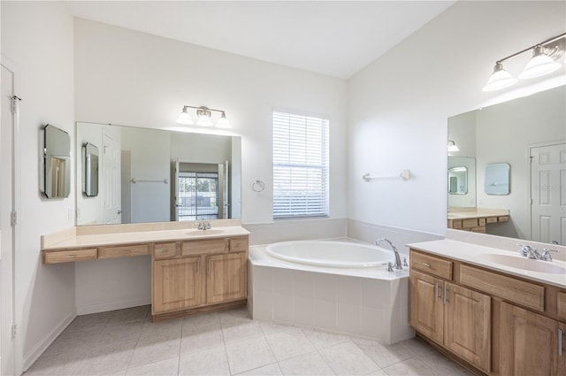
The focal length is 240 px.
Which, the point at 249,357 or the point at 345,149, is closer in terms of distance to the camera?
the point at 249,357

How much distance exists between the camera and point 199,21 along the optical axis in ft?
8.00

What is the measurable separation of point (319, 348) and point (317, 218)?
1795 mm

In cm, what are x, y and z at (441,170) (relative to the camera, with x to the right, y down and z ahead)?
(155, -17, 232)

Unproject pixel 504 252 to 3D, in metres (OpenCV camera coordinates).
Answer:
(1.69, 0.49, 1.81)

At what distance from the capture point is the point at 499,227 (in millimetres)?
1900

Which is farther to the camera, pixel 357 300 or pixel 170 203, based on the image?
pixel 170 203

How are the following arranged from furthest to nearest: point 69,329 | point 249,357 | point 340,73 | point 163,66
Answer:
1. point 340,73
2. point 163,66
3. point 69,329
4. point 249,357

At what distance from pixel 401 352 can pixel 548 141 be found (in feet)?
6.15

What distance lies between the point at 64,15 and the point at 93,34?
0.85 feet

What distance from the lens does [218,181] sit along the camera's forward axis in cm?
298

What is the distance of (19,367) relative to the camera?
63.8 inches

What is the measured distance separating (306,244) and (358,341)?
1.32m

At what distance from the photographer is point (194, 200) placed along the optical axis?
287 cm

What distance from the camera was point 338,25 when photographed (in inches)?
97.0

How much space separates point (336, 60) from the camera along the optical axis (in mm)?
3131

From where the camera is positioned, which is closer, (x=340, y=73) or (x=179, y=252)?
(x=179, y=252)

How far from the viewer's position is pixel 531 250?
1.63m

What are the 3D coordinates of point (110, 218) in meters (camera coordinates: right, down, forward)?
(-1.84, 0.32, 2.52)

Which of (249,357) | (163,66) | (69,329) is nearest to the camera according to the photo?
(249,357)

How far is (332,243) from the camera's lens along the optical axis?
3.22 m

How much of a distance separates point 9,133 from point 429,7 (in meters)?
3.51

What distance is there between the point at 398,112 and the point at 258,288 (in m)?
2.51
